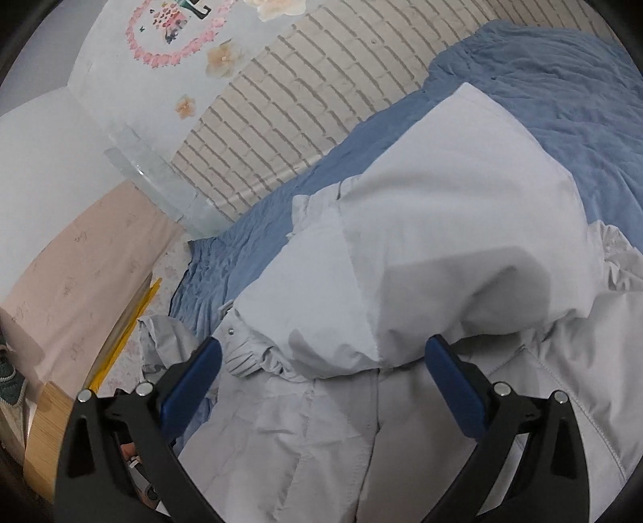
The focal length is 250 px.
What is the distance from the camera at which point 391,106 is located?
0.892 m

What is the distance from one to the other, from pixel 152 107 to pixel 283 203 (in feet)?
3.419

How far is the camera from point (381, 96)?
2.970ft

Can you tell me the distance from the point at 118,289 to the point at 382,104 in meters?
1.504

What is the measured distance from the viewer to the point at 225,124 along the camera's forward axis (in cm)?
103.8

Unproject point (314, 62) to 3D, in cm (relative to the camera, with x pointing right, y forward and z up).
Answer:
(-3.3, 82.8, 91.0)

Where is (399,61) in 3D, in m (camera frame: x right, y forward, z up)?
(0.346, 0.781, 0.912)

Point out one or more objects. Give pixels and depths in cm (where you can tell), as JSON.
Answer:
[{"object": "snap button", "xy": [231, 330]}, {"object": "light grey padded jacket", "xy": [422, 241]}, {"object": "white brick-pattern wall", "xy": [302, 100], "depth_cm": 95.7}, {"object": "clear plastic box", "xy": [160, 181]}]

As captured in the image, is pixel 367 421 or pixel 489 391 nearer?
pixel 489 391

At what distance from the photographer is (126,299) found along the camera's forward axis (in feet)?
2.953

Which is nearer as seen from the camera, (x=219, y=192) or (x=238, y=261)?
(x=238, y=261)

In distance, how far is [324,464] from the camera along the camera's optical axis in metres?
0.172

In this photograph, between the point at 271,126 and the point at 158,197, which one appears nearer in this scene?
the point at 271,126

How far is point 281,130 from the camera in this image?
105.9 cm

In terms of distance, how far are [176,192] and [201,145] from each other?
0.356 m

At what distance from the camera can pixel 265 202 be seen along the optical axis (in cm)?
118.9

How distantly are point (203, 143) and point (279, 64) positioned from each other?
22.76 inches

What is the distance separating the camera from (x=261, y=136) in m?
1.082
